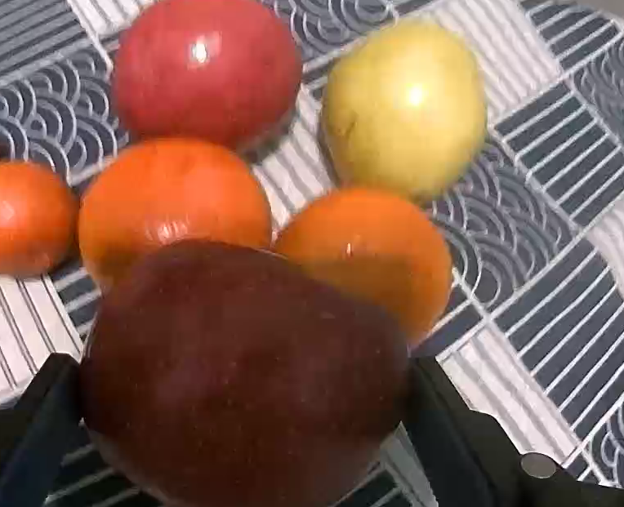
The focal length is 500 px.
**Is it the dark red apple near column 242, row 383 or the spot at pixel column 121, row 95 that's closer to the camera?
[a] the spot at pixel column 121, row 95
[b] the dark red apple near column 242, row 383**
b

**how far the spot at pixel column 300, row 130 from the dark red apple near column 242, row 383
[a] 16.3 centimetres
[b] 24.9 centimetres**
a

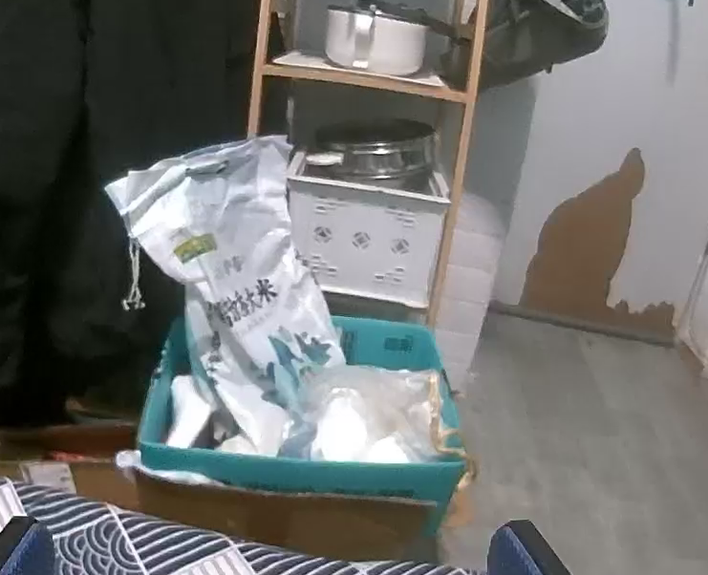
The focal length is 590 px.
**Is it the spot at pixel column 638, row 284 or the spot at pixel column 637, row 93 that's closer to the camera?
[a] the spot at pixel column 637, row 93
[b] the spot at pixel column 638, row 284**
a

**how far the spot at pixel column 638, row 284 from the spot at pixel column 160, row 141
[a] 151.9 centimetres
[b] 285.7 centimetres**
a

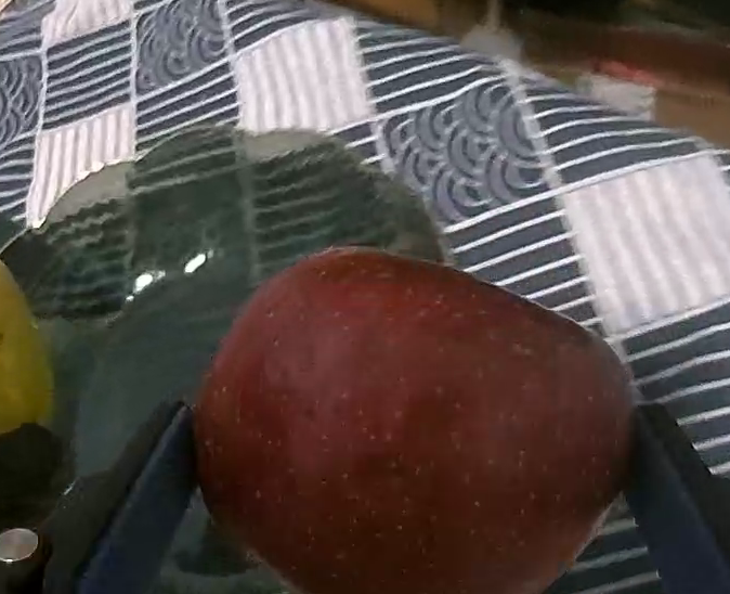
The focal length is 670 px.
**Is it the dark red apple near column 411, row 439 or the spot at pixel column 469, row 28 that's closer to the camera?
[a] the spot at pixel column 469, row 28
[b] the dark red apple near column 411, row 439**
b

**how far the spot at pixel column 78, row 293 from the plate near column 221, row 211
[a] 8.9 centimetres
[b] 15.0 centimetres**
a

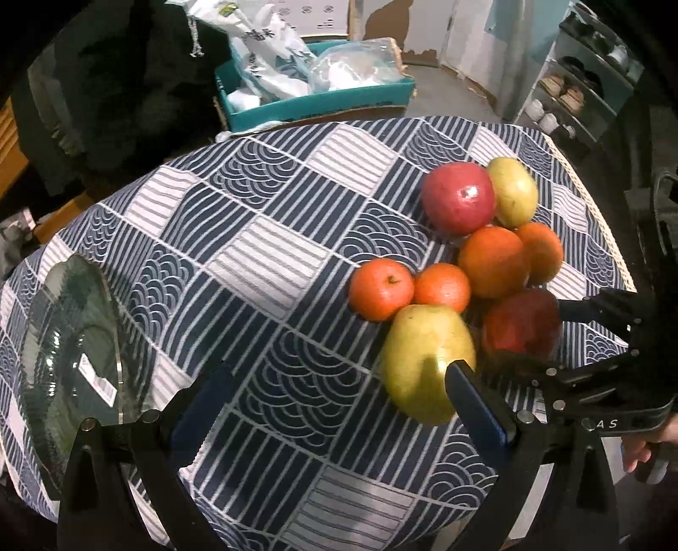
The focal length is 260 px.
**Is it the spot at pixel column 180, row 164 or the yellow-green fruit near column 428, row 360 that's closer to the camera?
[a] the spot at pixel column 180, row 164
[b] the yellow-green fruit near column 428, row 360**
b

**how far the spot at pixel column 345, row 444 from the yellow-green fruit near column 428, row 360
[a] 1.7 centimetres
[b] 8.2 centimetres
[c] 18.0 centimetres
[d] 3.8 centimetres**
b

